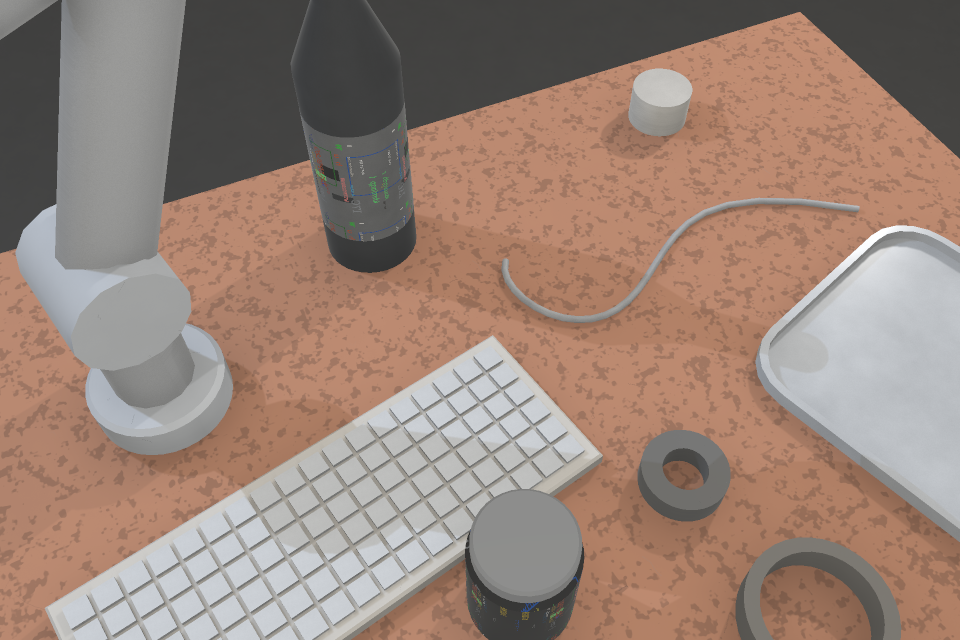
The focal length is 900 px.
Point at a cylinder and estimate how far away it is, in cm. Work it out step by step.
Location: (659, 102)
Opposite edges: (654, 135), (665, 69)
Span in pixels = √((665 − 654)² + (135 − 69)²) = 67 px
Actual span ≈ 6.4 cm
Depth = focal length × actual span ÷ span in pixels = 900 × 6.4 ÷ 67 = 86.0 cm
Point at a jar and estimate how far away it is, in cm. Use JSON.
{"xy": [523, 566], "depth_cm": 50.0}
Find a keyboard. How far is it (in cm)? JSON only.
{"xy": [343, 517], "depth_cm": 60.6}
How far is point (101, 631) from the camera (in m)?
0.56
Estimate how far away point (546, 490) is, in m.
0.62
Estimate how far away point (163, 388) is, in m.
0.62
